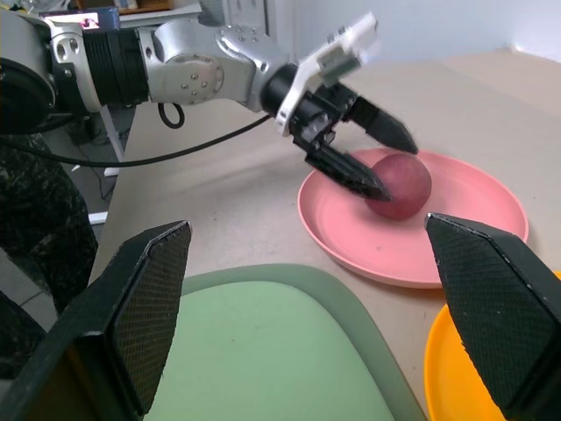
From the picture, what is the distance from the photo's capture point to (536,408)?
63mm

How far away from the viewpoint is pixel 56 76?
10.44 inches

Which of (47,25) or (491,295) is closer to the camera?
(491,295)

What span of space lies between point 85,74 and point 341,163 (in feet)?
0.72

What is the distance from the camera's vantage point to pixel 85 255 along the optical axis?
77.3 centimetres

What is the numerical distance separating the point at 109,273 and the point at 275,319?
0.20m

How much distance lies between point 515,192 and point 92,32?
0.41 meters

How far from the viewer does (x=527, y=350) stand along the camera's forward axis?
0.205ft

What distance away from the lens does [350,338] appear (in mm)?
236

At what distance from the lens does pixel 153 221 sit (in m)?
0.35

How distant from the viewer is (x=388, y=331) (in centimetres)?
23.9

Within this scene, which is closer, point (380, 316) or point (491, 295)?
point (491, 295)

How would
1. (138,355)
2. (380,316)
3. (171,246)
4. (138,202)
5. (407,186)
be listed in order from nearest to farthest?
(138,355) → (171,246) → (380,316) → (407,186) → (138,202)

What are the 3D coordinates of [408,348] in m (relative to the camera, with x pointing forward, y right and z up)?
(0.227, 0.087, -0.092)

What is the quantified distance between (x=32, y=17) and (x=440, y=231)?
32.6 cm

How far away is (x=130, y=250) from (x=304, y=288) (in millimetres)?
212

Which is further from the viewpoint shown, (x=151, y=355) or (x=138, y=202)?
(x=138, y=202)

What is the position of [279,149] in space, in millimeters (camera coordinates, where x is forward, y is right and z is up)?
(451, 4, 78)

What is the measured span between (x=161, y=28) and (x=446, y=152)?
0.34 m

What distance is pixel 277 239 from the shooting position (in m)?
0.32

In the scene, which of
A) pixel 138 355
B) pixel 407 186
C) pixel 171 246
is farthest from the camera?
pixel 407 186

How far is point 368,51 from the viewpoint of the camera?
0.860 ft

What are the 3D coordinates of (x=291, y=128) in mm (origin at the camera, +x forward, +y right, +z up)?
(306, 14, 71)
